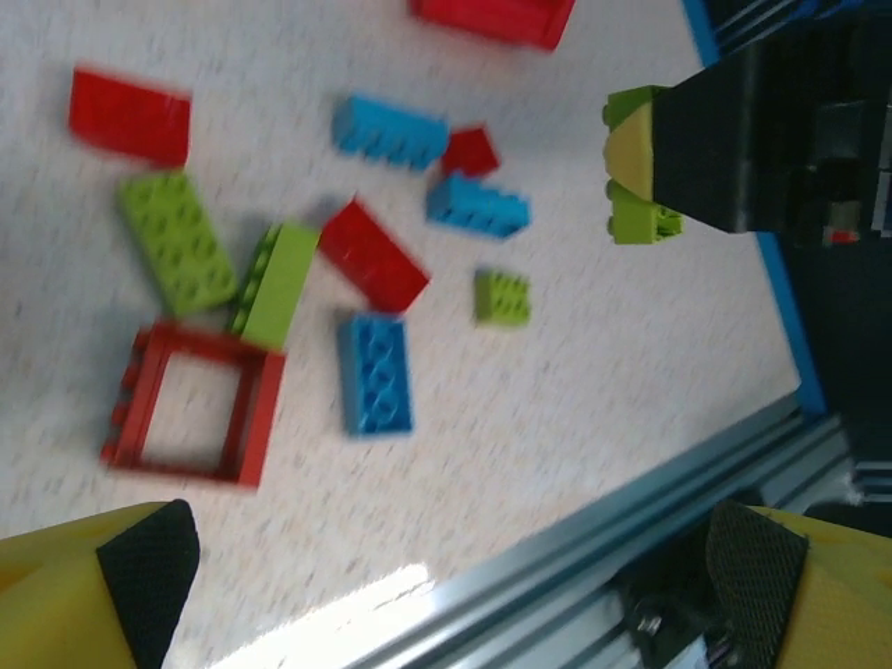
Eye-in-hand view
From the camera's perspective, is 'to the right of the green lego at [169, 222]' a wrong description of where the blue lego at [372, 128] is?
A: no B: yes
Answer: A
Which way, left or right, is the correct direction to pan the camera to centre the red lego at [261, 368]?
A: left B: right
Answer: A
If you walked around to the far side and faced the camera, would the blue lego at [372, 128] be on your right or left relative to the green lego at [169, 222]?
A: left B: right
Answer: A
